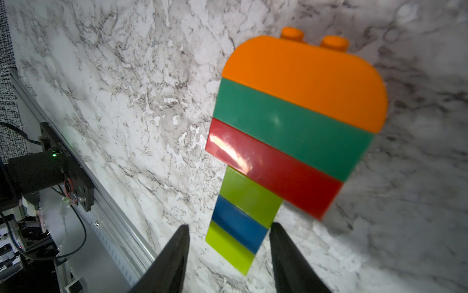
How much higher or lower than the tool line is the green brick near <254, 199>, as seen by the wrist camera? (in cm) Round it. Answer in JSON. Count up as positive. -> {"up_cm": 2}
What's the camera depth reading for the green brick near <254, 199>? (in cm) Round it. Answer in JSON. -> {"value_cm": 9}
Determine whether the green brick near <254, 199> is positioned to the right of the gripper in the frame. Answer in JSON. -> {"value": true}
